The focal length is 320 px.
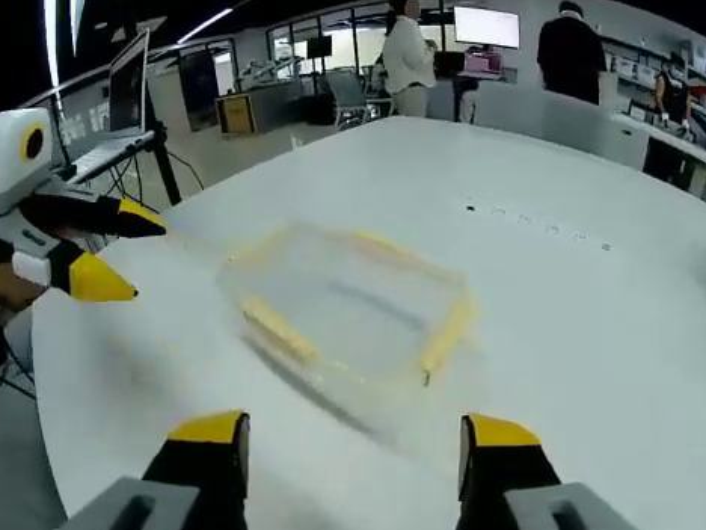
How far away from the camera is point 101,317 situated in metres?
0.299

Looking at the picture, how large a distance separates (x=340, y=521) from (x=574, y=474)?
0.156m

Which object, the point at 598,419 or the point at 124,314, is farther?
the point at 124,314

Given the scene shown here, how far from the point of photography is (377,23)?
167.91 inches

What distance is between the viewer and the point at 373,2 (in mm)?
4041

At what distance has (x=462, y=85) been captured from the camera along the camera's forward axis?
3300mm

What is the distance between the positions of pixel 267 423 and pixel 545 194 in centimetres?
53.8

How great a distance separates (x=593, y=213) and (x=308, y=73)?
515.9cm

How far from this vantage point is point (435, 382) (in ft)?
0.725

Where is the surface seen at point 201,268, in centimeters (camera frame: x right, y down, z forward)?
(-19.0, 0.4, 36.8)

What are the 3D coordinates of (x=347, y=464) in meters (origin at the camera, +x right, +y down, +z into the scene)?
(-0.003, 0.128, 0.175)

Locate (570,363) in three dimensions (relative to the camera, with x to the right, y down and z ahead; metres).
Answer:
(0.183, 0.082, 0.212)

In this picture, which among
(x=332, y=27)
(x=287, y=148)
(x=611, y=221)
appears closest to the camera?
(x=611, y=221)

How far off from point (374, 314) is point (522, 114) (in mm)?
873

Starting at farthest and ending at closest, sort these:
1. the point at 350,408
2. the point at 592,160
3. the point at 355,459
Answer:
the point at 592,160 > the point at 350,408 > the point at 355,459

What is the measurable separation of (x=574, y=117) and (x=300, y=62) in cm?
487.6

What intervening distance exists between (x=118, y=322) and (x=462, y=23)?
296.3cm

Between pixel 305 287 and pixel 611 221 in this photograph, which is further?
pixel 611 221

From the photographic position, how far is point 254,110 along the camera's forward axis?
3.925 meters

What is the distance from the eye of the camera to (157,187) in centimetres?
277.6

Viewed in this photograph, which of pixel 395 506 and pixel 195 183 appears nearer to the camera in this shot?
pixel 395 506

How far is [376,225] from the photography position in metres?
0.416

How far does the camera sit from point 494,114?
85.3 cm
